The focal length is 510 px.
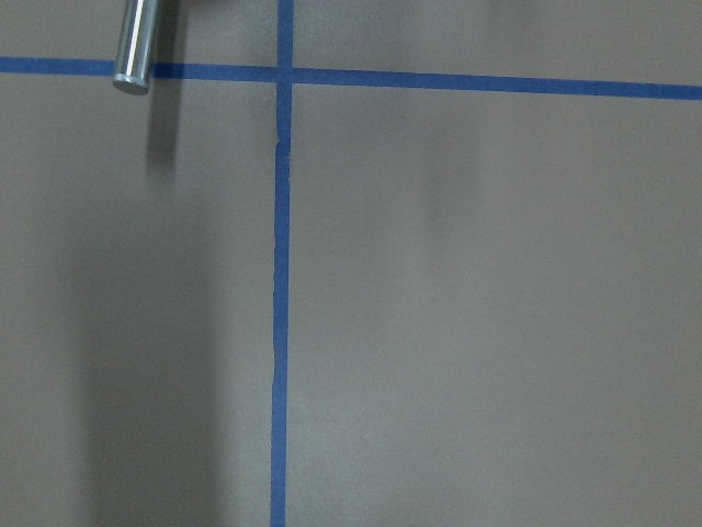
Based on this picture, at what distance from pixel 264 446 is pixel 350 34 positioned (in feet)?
0.917

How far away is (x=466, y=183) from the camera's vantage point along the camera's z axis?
34.4 cm

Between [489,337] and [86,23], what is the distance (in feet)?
1.098

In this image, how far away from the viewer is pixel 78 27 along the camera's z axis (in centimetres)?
32.2

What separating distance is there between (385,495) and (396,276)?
0.494ft

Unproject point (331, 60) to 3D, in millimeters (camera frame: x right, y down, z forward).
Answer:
(-14, -132, 334)

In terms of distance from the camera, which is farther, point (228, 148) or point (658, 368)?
point (658, 368)

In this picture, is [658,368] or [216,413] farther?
[658,368]

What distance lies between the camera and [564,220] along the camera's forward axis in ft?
1.148

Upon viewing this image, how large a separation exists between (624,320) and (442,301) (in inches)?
5.15

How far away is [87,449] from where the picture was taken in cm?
33.1

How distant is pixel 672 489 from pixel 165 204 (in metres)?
0.407

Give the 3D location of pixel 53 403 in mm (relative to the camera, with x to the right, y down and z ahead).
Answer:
(-194, 92, 329)

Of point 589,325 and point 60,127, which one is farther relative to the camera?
point 589,325

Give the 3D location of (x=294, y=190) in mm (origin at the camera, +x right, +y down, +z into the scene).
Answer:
(-38, -47, 336)

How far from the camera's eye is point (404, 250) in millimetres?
342

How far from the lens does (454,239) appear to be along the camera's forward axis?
0.345m

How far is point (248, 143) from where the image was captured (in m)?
0.332

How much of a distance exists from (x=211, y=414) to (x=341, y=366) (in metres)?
0.092

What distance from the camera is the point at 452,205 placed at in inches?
13.53

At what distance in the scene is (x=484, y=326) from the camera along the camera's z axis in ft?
1.143
